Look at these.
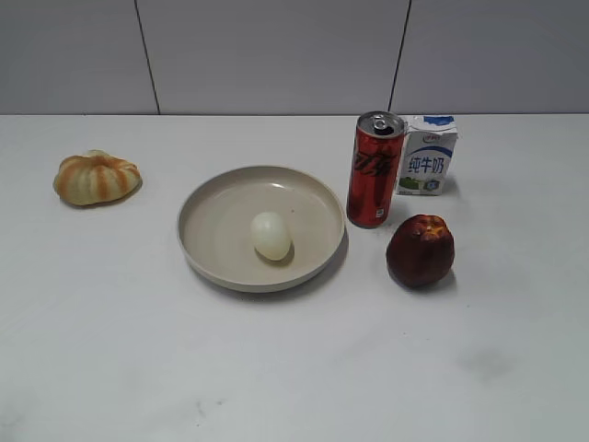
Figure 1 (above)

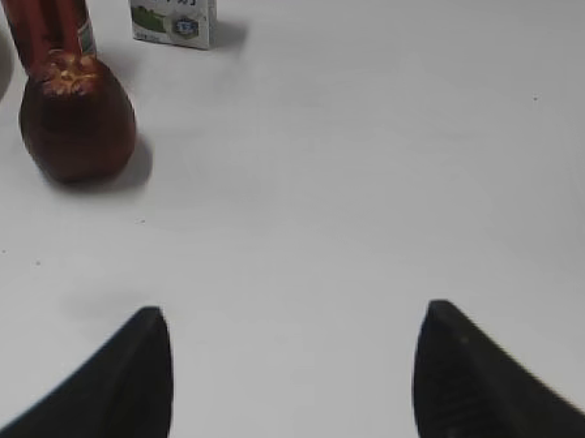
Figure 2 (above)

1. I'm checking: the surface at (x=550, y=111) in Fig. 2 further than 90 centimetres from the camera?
No.
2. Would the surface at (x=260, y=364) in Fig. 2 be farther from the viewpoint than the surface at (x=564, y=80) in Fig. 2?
No.
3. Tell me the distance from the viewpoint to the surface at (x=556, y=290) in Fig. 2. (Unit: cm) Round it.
38
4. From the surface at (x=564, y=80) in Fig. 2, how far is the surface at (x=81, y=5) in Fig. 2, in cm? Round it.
37
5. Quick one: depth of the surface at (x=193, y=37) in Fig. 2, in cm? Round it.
52
